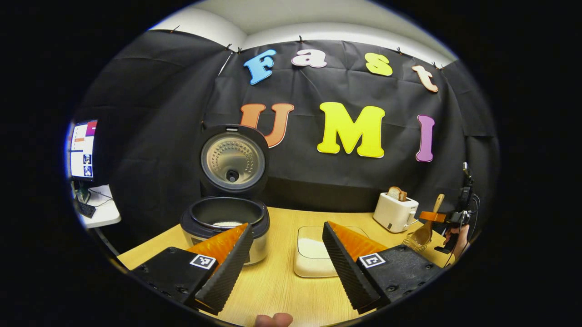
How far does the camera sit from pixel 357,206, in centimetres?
66.2 centimetres
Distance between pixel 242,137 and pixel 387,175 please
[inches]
25.6 inches
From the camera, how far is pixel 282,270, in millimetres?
266 millimetres
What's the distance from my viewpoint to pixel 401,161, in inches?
21.6 inches
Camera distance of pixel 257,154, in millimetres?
393 millimetres
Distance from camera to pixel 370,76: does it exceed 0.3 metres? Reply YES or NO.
YES
